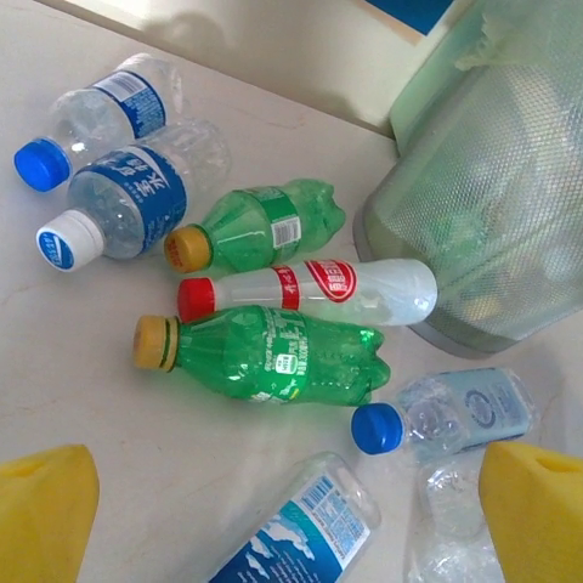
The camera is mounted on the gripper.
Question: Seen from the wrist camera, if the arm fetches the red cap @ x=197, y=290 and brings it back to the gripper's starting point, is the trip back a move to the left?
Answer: no

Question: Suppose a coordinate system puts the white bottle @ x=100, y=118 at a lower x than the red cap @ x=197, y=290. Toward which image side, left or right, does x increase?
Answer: right

